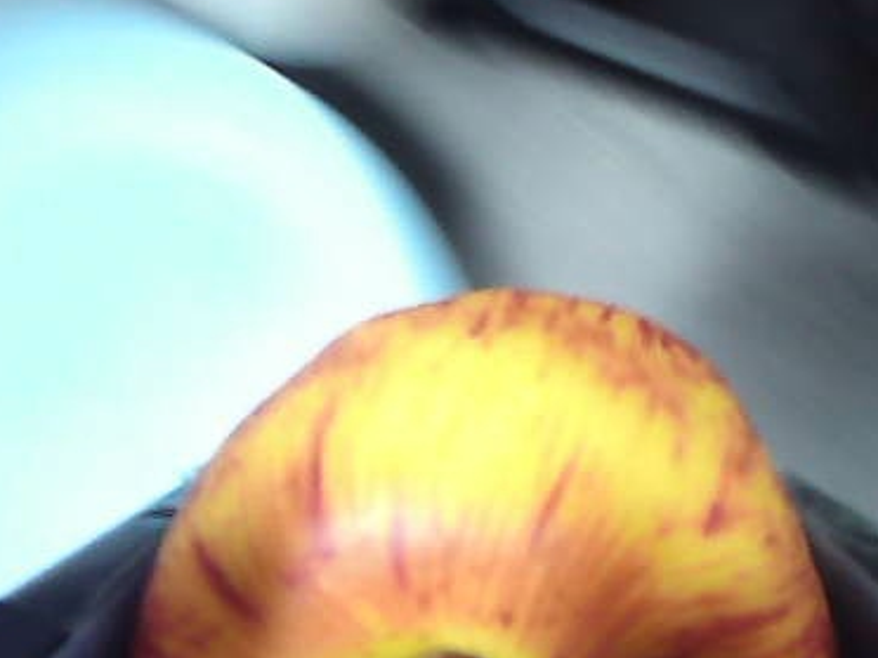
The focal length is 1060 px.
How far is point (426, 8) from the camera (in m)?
0.27
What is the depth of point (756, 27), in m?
0.26
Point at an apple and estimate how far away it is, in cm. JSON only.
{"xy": [503, 548], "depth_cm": 8.3}
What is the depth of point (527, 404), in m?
0.09
